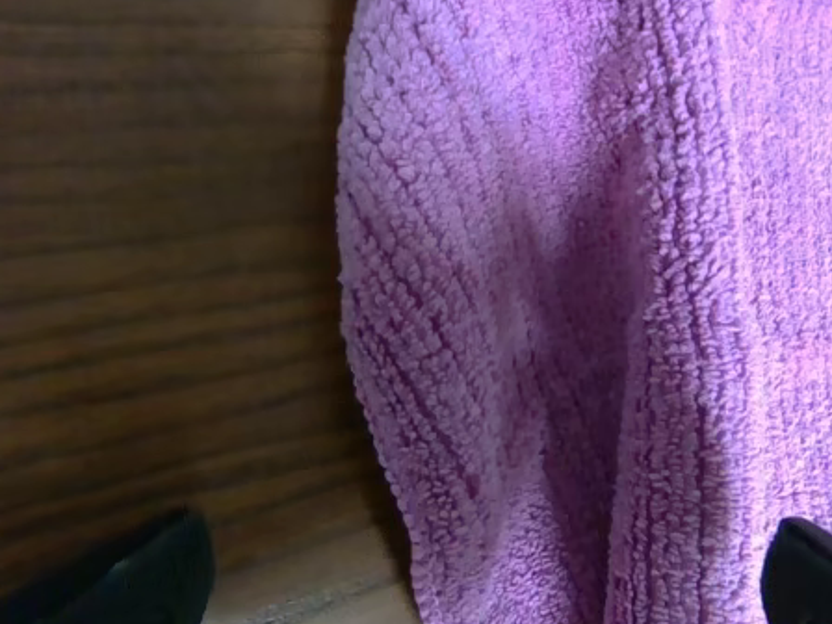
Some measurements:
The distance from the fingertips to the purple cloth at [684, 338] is 0.057 m.
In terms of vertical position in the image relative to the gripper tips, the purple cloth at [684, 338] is further up.
